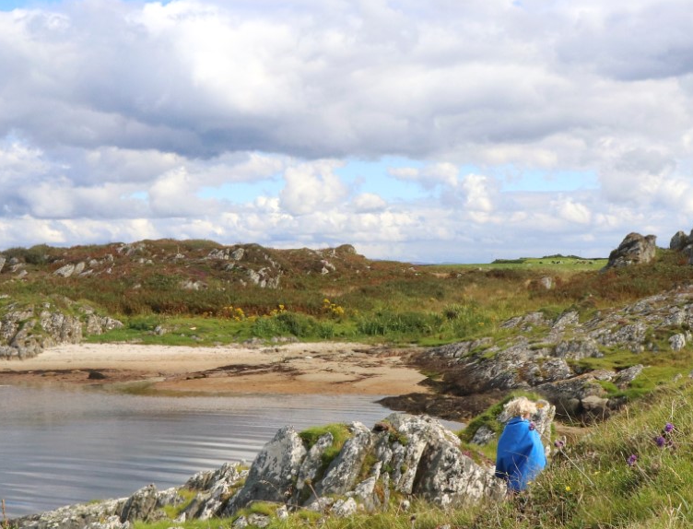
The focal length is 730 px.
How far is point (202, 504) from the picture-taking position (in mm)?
13732

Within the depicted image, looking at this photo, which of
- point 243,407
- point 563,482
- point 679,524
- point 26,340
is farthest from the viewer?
point 26,340

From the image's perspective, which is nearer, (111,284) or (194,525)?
(194,525)

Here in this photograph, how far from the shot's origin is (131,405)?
33140mm

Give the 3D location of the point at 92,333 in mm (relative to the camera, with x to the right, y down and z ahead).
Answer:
(-18283, 4957, 50854)

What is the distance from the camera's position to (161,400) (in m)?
34.2

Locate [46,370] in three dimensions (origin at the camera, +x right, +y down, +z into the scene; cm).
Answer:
(-1813, 639, 4229)

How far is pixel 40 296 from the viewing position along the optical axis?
175 feet

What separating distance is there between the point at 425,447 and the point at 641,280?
4086 cm

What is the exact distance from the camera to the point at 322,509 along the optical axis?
10.6 meters

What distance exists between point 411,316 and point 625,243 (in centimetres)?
1970

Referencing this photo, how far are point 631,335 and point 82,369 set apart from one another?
29899mm

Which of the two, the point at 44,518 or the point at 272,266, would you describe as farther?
the point at 272,266

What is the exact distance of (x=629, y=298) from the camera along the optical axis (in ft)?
147

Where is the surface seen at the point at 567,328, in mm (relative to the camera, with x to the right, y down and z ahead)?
(11082, 3333, 38673)

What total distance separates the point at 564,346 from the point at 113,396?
21860 mm

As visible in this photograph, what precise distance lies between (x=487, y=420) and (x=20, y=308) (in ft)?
136

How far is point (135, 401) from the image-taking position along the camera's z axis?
34078mm

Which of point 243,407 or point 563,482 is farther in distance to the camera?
point 243,407

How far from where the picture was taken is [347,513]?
1021 centimetres

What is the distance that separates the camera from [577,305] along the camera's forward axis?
43836 mm

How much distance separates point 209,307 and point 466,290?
964 inches

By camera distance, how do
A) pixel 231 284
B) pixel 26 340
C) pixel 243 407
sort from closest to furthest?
pixel 243 407, pixel 26 340, pixel 231 284
